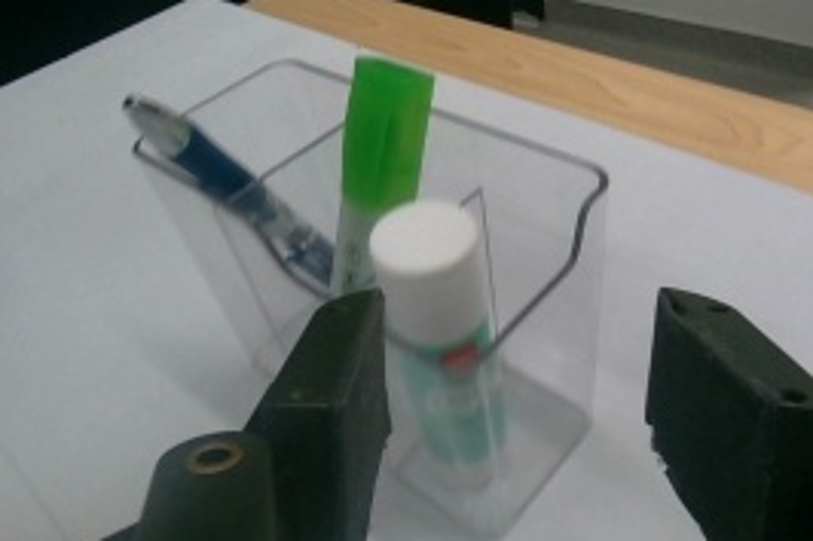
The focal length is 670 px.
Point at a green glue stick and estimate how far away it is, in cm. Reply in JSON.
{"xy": [392, 93], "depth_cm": 17.1}
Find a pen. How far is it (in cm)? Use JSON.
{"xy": [230, 184], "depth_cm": 17.8}
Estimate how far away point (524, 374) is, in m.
0.166
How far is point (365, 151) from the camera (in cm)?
17.8
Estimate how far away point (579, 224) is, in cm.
15.4
